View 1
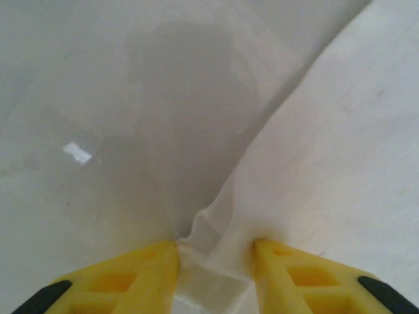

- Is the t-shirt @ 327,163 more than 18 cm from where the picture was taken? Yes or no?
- No.
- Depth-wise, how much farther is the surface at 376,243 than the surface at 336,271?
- 3.2 cm.
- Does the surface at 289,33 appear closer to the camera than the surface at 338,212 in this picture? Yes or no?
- Yes.
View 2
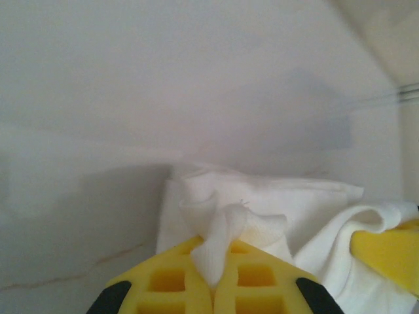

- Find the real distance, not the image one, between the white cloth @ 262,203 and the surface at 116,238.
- 7.6 cm.
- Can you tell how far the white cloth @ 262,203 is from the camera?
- 13.9 cm.
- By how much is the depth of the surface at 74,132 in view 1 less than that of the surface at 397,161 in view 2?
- 46.6 cm.
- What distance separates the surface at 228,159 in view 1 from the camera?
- 8.2 cm.
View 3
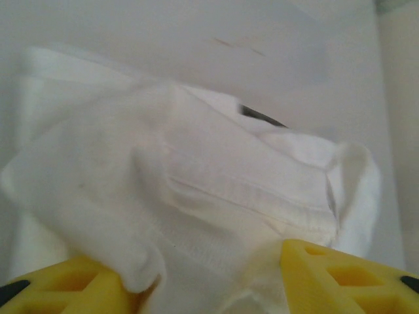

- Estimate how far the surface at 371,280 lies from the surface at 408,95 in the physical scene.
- 59.8 cm.
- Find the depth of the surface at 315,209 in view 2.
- 15.8 cm.
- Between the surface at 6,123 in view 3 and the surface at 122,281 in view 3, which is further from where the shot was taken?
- The surface at 6,123 in view 3.
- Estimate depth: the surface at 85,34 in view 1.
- 6.7 cm.
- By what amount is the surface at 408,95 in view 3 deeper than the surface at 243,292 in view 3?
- 43.1 cm.
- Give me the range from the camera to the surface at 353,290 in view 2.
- 15.8 cm.
